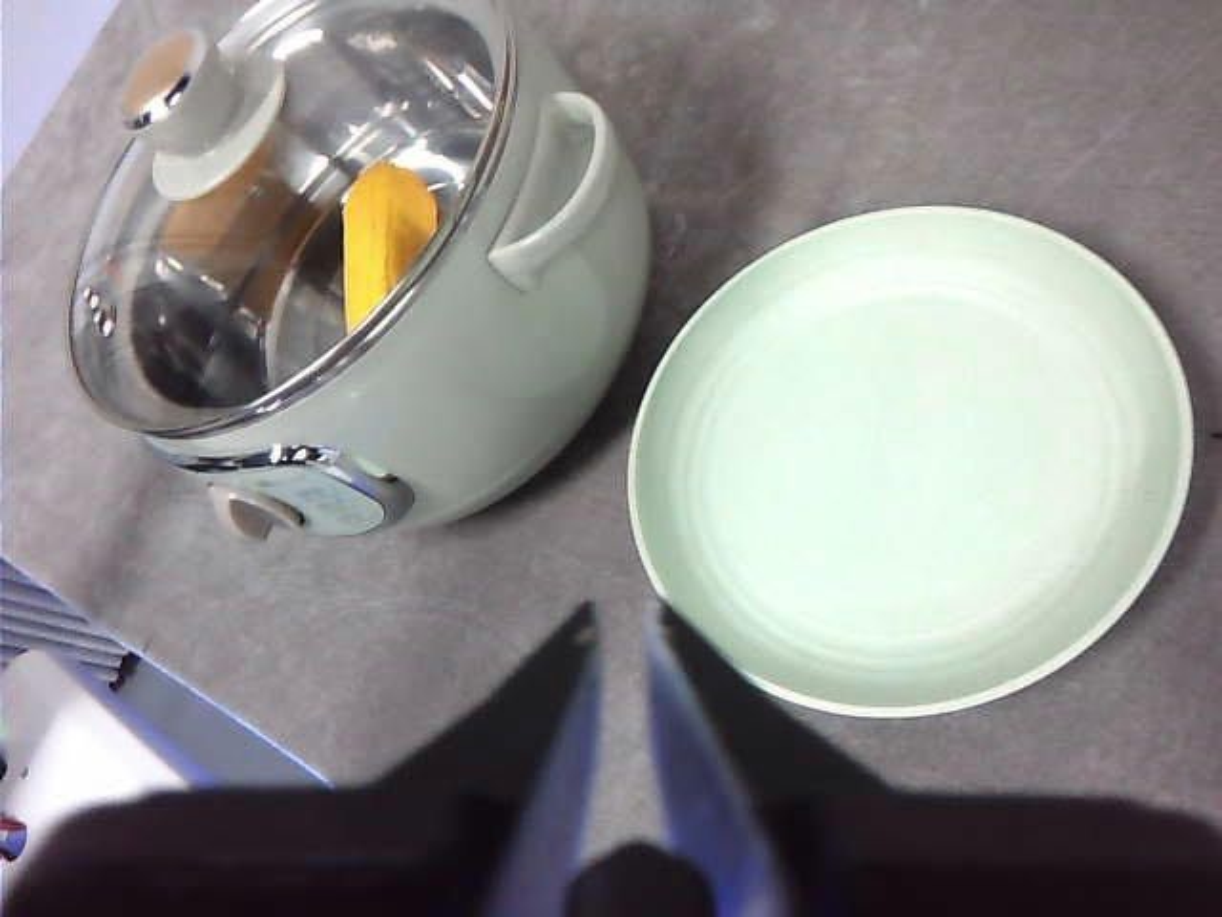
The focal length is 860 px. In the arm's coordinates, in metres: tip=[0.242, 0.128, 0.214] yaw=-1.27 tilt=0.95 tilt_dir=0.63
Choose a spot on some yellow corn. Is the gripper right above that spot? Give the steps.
Yellow corn: pixel (392, 205)
Spot straight below the gripper: (864, 799)
Error right in the image: about -0.170 m
Error up in the image: about 0.257 m
Image right, in the arm's axes = (cos(yaw), sin(yaw)) = (cos(-1.27), sin(-1.27)) = (0.296, -0.955)
Image up, in the arm's axes = (-sin(yaw), cos(yaw)) = (0.955, 0.296)
Move = error right * image right + error up * image up = -0.170 * (0.296, -0.955) + 0.257 * (0.955, 0.296) = (0.195, 0.238) m
Target = tip + move = (0.242, 0.128) + (0.195, 0.238) = (0.437, 0.366) m
Length of the move = sqrt(0.195^2 + 0.238^2) = 0.308 m
Lined up (within 0.02 m)? 0.308 >= 0.02, so no
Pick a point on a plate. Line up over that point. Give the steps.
Plate: pixel (909, 463)
Spot straight below the gripper: (864, 799)
Error right in the image: about 0.034 m
Error up in the image: about 0.117 m
Image right, in the arm's axes = (cos(yaw), sin(yaw)) = (cos(-1.27), sin(-1.27)) = (0.296, -0.955)
Image up, in the arm's axes = (-sin(yaw), cos(yaw)) = (0.955, 0.296)
Move = error right * image right + error up * image up = 0.034 * (0.296, -0.955) + 0.117 * (0.955, 0.296) = (0.122, 0.002) m
Target = tip + move = (0.242, 0.128) + (0.122, 0.002) = (0.364, 0.130) m
Length of the move = sqrt(0.122^2 + 0.002^2) = 0.122 m
Lined up before moving (within 0.02 m)? 0.122 >= 0.02, so no
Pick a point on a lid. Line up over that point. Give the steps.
Lid: pixel (205, 314)
Spot straight below the gripper: (864, 799)
Error right in the image: about -0.264 m
Error up in the image: about 0.214 m
Image right, in the arm's axes = (cos(yaw), sin(yaw)) = (cos(-1.27), sin(-1.27)) = (0.296, -0.955)
Image up, in the arm's axes = (-sin(yaw), cos(yaw)) = (0.955, 0.296)
Move = error right * image right + error up * image up = -0.264 * (0.296, -0.955) + 0.214 * (0.955, 0.296) = (0.126, 0.315) m
Target = tip + move = (0.242, 0.128) + (0.126, 0.315) = (0.368, 0.443) m
Length of the move = sqrt(0.126^2 + 0.315^2) = 0.339 m
Lined up before moving (within 0.02 m)? 0.339 >= 0.02, so no
